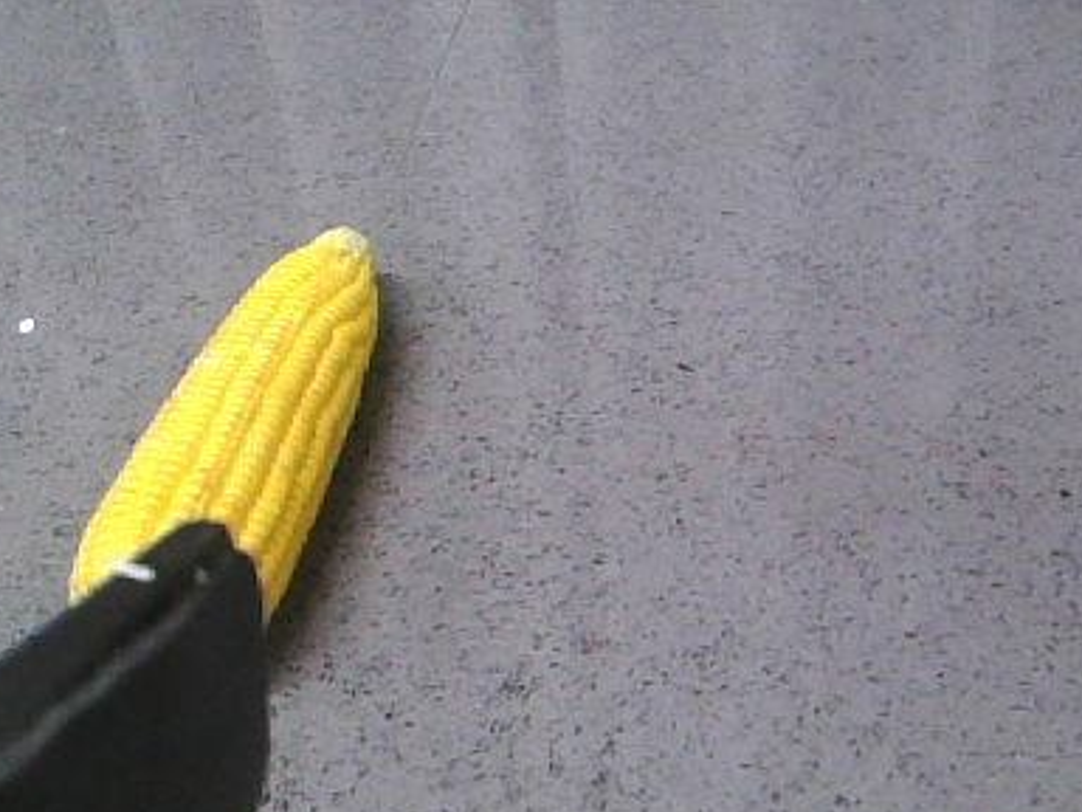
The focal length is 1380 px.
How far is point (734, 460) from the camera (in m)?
0.421
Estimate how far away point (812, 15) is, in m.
0.687
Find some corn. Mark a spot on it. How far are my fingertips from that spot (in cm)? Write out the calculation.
Where the fingertips would meet: pixel (703, 610), depth ≈ 11.7 cm
Corn: pixel (240, 446), depth ≈ 36.3 cm
Ahead = object depth − fingertip depth = 36.3 − 11.7 = 24.6 cm
Right of the fingertips ≈ -11.4 cm
Down from the fingertips ≈ 2.5 cm
Distance = √(ahead² + right² + down²) = √(24.6² + (-11.4)² + 2.5²) = 27.2 cm
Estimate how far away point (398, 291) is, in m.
0.498
